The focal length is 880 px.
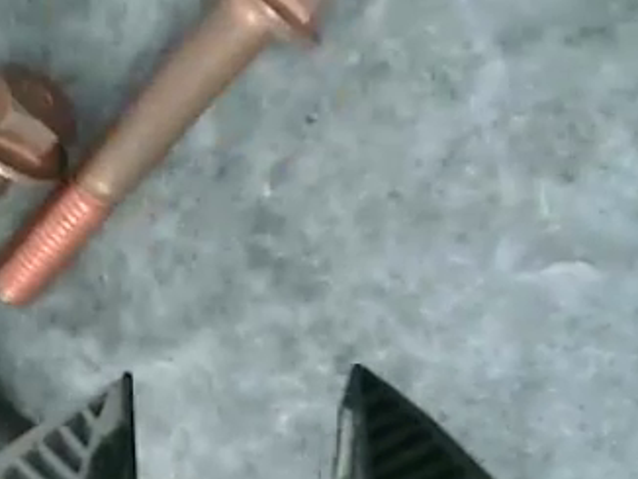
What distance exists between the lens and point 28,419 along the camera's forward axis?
154 mm

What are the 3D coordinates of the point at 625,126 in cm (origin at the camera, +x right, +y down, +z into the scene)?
(4.4, -1.6, 13.4)

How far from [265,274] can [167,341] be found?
21mm

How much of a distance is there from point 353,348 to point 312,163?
0.102 ft

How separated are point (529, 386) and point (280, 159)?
5.3cm

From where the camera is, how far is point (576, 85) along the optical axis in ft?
0.438

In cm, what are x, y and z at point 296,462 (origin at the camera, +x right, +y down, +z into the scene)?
(-0.4, 3.9, 15.1)

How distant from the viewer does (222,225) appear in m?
0.141

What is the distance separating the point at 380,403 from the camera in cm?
12.0

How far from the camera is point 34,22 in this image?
137mm

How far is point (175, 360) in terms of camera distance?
0.486 ft

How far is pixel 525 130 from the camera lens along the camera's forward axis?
0.136 meters

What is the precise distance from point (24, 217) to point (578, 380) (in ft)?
0.307

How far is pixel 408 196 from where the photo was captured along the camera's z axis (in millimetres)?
137

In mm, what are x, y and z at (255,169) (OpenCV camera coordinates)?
(-10, -11, 139)

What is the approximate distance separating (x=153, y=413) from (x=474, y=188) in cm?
6.6

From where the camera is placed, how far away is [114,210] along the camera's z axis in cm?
14.3
